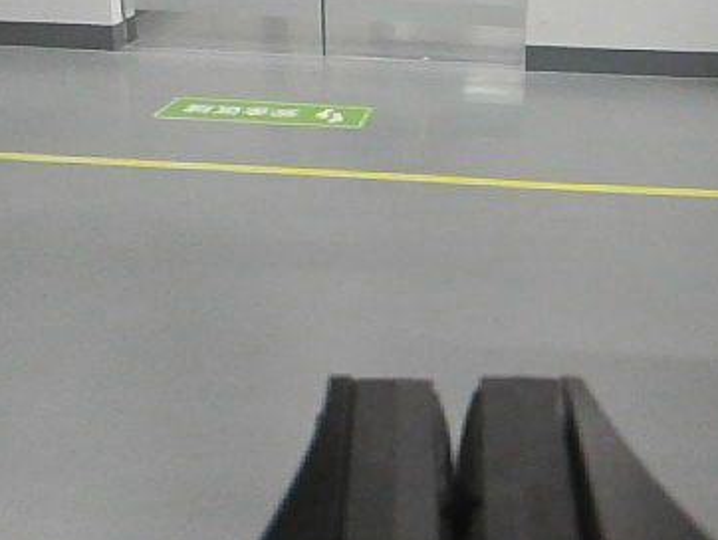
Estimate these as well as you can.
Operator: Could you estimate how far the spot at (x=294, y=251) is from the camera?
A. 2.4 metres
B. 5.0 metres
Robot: A
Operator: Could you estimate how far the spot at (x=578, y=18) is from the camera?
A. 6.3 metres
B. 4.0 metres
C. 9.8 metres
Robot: B
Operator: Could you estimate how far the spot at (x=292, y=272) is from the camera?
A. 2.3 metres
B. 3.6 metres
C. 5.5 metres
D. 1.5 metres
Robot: A
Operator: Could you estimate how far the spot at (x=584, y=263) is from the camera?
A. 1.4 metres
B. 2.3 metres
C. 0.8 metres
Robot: B
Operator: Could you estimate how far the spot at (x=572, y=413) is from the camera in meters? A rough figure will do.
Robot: 0.1 metres
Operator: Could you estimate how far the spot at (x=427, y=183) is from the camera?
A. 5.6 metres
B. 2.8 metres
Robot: B
